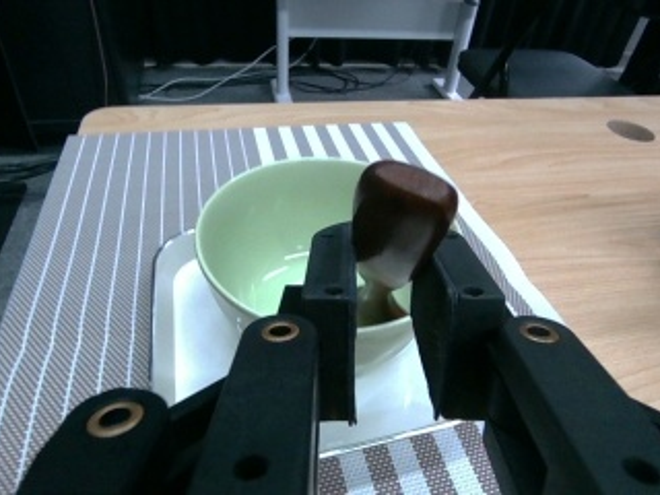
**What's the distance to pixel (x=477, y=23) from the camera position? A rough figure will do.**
204cm

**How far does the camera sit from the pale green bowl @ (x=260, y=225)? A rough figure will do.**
24cm

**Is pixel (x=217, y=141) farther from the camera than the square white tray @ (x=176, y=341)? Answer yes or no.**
Yes

